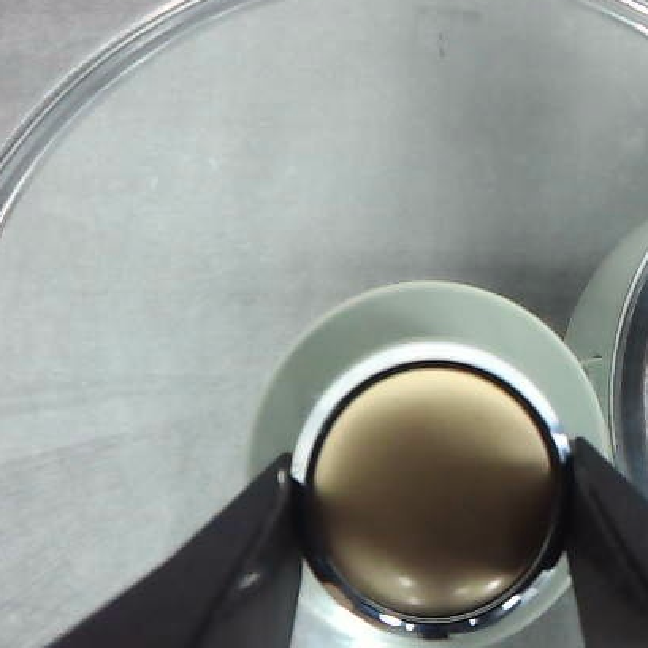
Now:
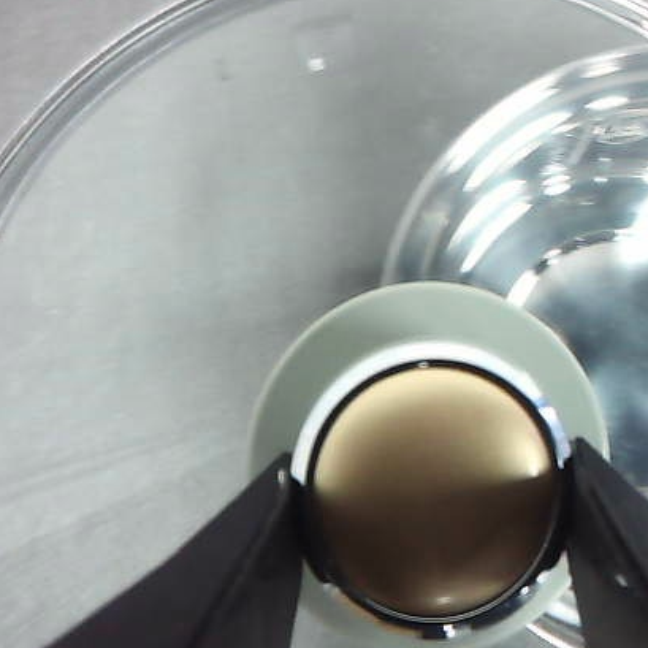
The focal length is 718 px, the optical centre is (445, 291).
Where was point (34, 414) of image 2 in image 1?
[208, 339]
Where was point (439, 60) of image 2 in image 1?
out of view
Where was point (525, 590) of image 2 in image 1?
moved
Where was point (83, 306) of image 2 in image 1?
[272, 247]
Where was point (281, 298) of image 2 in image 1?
[460, 279]
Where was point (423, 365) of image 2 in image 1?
moved
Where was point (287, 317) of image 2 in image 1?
hidden
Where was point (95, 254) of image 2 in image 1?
[292, 199]
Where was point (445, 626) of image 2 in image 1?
moved
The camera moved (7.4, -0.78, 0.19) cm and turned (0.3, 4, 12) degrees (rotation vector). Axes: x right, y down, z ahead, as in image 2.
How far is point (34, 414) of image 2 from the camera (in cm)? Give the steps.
Same point in image 1: (208, 339)
Lens distortion: small
With the camera's turn undone = (208, 339) rotated by (-0.3, -4, -12) degrees = (167, 399)
Parallax in x = 167 - 34 = 133 px
Pixels from centre = 167 - 445 = -278 px
Depth = (focal length · move right - pixels from centre · move ahead) / parallax = (718 · 7.4 - (-278) · 0.19) / 133 = (5313.2 - (-52.82)) / 133 = 5366.02 / 133 = 40.3 cm
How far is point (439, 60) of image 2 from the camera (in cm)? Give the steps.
Same point in image 1: out of view, so can't triangulate
Estimated depth ≈ 44.9 cm
